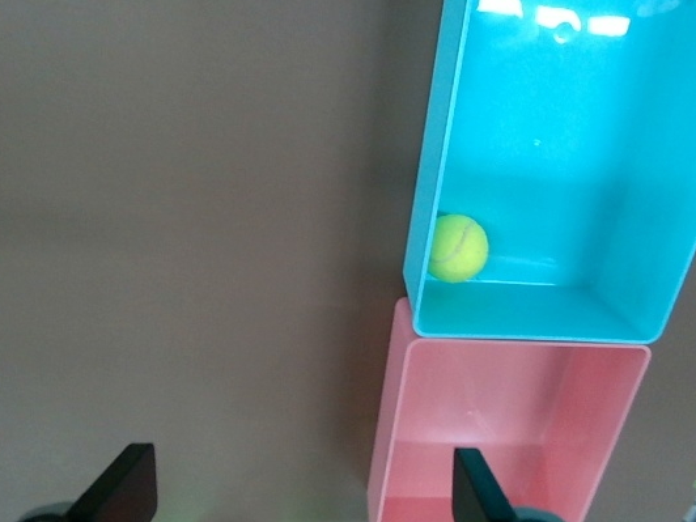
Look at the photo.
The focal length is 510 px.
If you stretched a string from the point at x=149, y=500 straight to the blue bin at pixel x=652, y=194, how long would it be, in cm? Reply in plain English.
The estimated distance from the blue bin at pixel x=652, y=194 to the point at x=149, y=500 is 51.6 cm.
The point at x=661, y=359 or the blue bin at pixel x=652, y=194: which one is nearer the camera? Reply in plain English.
Depth-wise, of the point at x=661, y=359 and the blue bin at pixel x=652, y=194, the nearer is the blue bin at pixel x=652, y=194.
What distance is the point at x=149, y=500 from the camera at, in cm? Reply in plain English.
The point at x=149, y=500 lies at roughly 14.4 cm from the camera.
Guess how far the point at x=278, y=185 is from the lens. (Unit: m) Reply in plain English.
The camera sees the point at x=278, y=185 at a depth of 0.485 m.
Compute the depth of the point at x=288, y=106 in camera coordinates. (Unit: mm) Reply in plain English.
The camera sees the point at x=288, y=106 at a depth of 457 mm.
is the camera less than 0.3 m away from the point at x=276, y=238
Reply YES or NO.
NO
